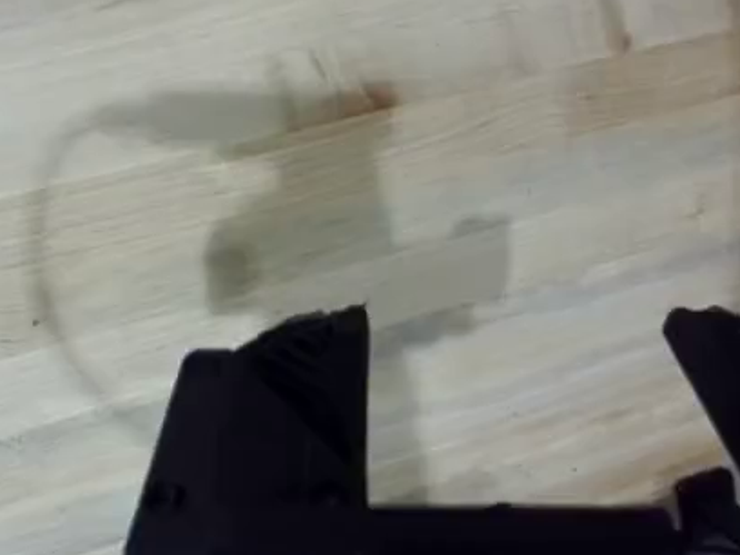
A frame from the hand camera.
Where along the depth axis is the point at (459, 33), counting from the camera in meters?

0.421

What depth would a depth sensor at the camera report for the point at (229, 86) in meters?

0.400

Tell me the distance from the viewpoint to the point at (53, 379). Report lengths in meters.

0.408

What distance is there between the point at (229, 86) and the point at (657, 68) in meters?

0.287

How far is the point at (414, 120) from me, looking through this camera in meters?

0.425

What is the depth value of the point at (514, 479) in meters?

0.478

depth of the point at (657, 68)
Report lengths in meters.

0.450

